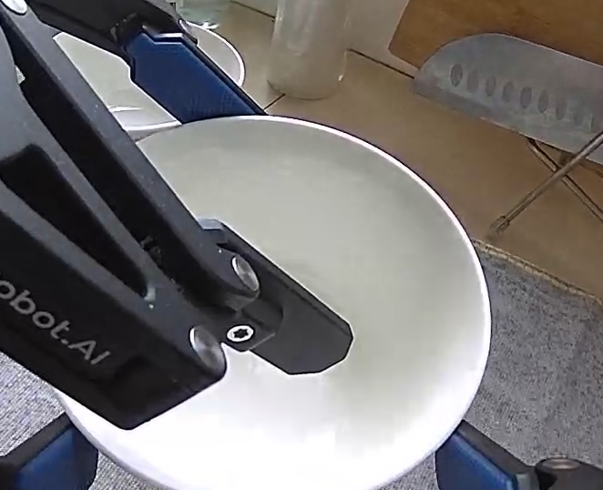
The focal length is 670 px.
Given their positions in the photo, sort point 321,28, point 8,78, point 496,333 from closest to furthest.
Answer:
point 8,78 < point 496,333 < point 321,28

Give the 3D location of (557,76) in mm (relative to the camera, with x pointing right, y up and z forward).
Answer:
(129, 85, 317)

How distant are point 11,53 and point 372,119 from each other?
335mm

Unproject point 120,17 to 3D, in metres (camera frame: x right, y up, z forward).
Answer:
(-0.045, 0.058, 0.161)

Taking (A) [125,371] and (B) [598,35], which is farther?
(B) [598,35]

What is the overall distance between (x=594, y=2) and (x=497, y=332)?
0.563ft

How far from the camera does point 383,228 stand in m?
0.175

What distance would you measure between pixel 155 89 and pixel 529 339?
216mm

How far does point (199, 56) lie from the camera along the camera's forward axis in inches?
6.90

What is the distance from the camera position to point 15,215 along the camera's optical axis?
0.241ft

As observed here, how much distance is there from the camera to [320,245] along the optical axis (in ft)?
0.595

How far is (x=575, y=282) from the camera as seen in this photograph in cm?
34.0

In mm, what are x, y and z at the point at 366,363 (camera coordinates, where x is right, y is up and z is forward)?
(17, -30, 169)

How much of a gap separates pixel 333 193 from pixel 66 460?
0.098 meters

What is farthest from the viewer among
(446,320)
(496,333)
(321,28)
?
(321,28)

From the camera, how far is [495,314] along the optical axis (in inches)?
12.27

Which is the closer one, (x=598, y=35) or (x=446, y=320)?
(x=446, y=320)

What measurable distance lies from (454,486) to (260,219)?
8.9cm

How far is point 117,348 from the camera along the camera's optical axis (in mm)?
88

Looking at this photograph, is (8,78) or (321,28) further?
(321,28)

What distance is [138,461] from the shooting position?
116 millimetres

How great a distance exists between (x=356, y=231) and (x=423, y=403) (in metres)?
0.052

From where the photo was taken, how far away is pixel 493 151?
413 mm
